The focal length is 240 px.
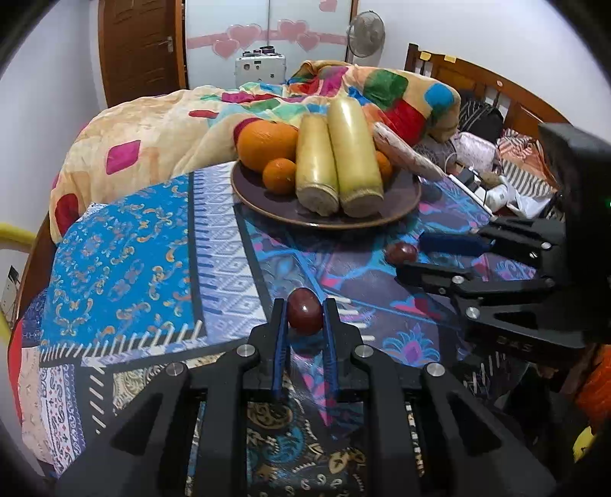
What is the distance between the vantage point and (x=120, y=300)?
0.137 meters

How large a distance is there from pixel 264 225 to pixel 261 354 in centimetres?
12.6

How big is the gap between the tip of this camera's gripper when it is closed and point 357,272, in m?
0.052

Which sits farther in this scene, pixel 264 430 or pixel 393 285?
pixel 393 285

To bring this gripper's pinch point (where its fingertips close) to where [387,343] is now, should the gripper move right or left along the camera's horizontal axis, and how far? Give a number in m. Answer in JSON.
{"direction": "right", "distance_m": 0.049}

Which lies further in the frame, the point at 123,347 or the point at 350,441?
the point at 123,347

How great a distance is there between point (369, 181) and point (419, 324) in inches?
4.23

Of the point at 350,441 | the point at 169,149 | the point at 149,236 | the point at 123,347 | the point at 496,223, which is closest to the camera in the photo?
the point at 350,441

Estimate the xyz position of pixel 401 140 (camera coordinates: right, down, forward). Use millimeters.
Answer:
(100, -110, 214)

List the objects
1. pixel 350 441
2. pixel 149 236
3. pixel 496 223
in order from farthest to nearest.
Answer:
pixel 149 236 → pixel 496 223 → pixel 350 441

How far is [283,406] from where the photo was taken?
0.101 metres

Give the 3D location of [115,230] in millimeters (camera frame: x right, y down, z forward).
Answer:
(-204, -17, 188)

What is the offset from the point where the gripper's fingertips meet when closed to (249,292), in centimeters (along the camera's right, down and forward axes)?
(-3.8, -0.4, 2.1)

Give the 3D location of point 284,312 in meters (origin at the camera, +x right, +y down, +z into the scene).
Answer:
(-0.010, 0.031, 0.109)

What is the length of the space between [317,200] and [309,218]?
0.016m

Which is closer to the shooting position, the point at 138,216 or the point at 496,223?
the point at 496,223

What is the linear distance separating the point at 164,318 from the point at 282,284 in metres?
0.086

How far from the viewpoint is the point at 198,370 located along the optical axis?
6.7 cm

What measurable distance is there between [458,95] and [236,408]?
824mm

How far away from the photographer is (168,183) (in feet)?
0.801

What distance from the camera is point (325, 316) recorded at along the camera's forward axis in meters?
0.105

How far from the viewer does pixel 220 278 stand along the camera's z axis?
0.522 feet

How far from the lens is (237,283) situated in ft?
0.512

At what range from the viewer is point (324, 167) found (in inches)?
7.02

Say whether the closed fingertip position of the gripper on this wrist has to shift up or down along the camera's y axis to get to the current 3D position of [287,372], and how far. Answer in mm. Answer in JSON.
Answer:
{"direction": "down", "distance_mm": 34}

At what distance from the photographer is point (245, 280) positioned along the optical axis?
158mm

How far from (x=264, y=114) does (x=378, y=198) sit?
47.0cm
